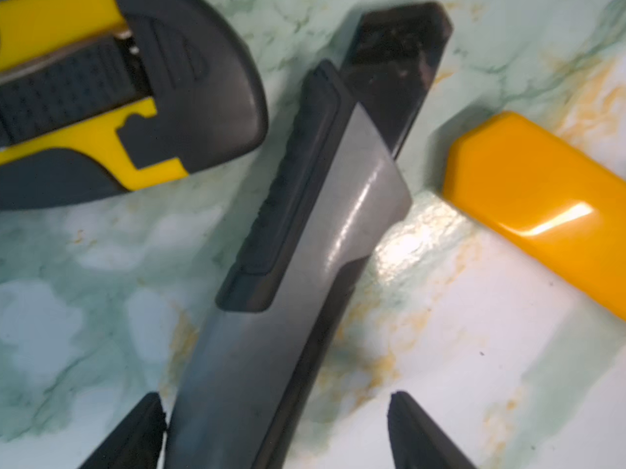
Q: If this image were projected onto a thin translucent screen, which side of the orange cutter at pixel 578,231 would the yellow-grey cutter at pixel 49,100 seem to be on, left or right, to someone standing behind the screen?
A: right
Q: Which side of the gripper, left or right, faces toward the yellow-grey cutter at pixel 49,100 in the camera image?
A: left
